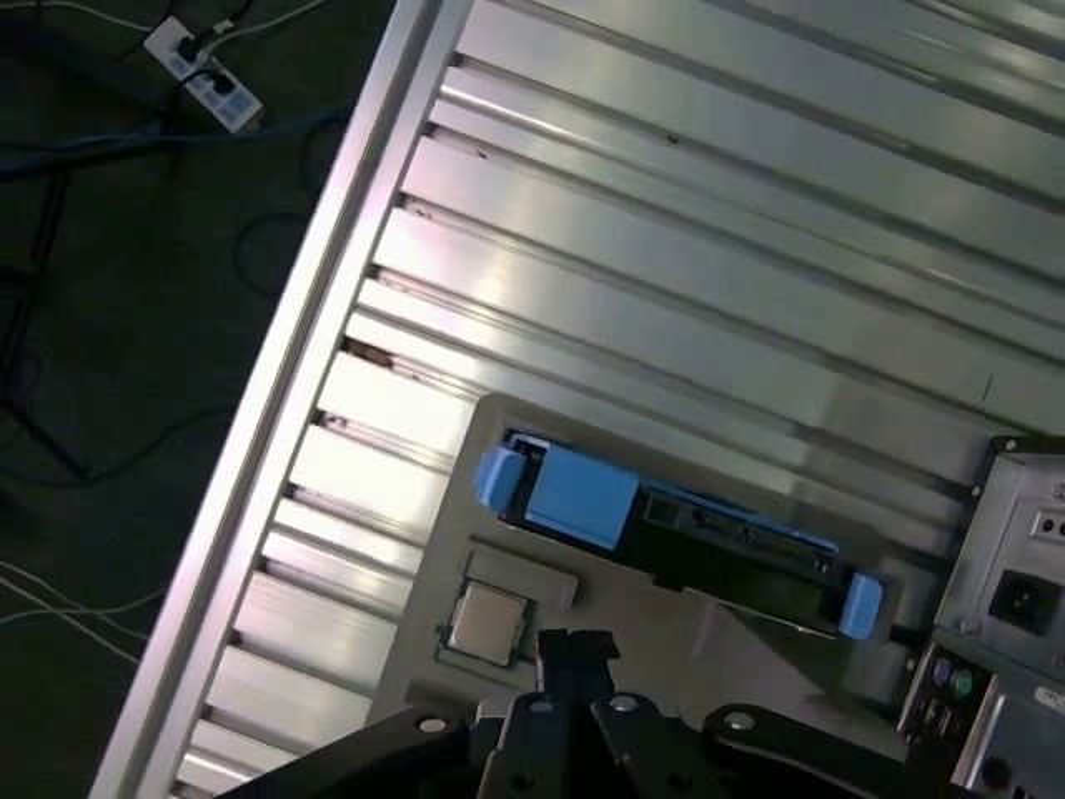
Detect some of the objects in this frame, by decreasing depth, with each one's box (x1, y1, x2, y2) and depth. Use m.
- white power strip: [143, 17, 265, 133], 1.171 m
- square metal chip: [446, 583, 528, 667], 0.317 m
- blue and black device: [474, 431, 884, 641], 0.182 m

